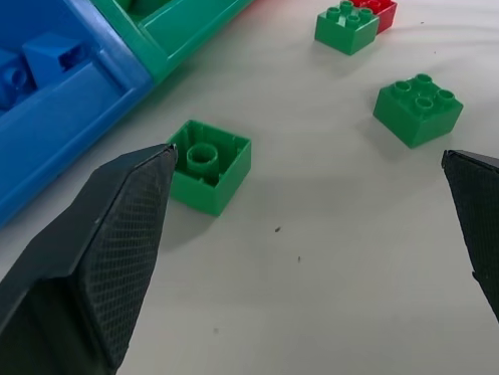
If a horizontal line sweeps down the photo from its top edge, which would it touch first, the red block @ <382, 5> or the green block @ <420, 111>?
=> The red block
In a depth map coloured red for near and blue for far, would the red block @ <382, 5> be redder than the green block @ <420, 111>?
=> No
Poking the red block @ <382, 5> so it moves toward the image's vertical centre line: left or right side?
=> Right
